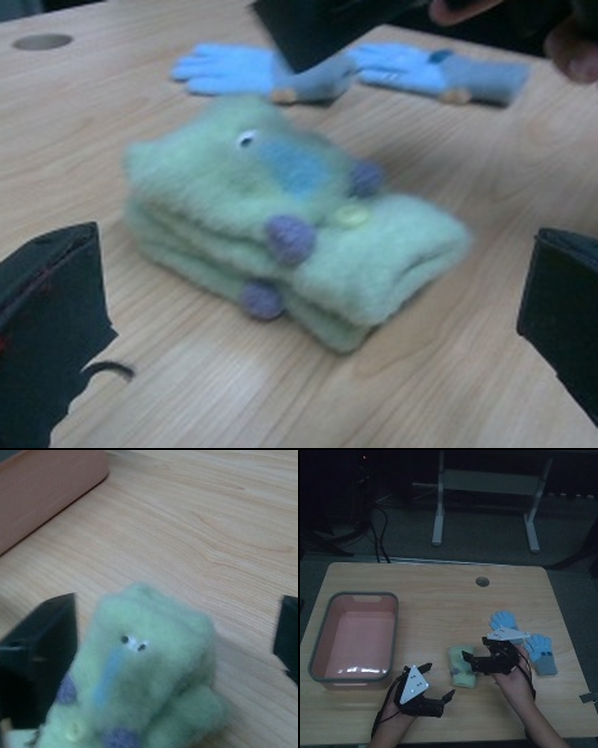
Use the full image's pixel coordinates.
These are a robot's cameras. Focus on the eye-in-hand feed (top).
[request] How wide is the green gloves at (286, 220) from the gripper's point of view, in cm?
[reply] approx. 7 centimetres
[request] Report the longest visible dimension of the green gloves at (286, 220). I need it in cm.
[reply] approx. 10 centimetres
